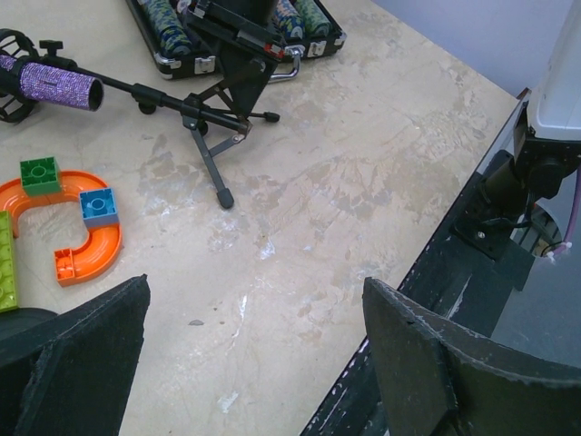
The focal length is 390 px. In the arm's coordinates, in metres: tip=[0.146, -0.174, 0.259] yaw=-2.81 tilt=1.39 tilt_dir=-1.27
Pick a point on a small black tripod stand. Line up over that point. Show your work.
Small black tripod stand: at (197, 113)
Going straight down, the gripper lands at: (212, 386)
Error right in the picture ≈ -0.045 m
Error up in the picture ≈ 0.284 m
Picture right, in the arm's axes = (cos(yaw), sin(yaw)) = (cos(-2.81), sin(-2.81)) = (-0.946, -0.326)
Picture up, in the arm's axes = (-sin(yaw), cos(yaw)) = (0.326, -0.946)
Move = error right × picture right + error up × picture up = -0.045 × (-0.946, -0.326) + 0.284 × (0.326, -0.946) = (0.135, -0.254) m
Target = tip + move = (0.146, -0.174) + (0.135, -0.254) = (0.281, -0.428) m
Length of the move = √(0.135² + (-0.254)²) = 0.288 m
Already lined up (within 0.02 m)? 0.288 ≥ 0.02, so no
